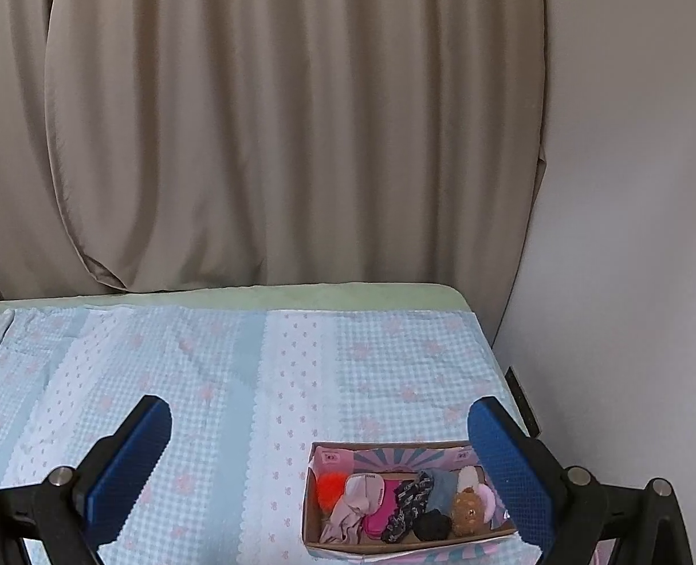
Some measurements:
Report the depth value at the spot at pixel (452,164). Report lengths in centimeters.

Roughly 88.5 centimeters from the viewpoint.

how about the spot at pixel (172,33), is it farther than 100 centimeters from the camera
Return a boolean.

false

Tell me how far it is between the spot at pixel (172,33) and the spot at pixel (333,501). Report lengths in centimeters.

Close to 100.0 centimeters.

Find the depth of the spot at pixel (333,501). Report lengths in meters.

Roughly 0.452 meters from the viewpoint.

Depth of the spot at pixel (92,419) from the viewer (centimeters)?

Maybe 56.3 centimeters.

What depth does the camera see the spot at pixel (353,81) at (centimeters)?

72.5 centimeters or so.

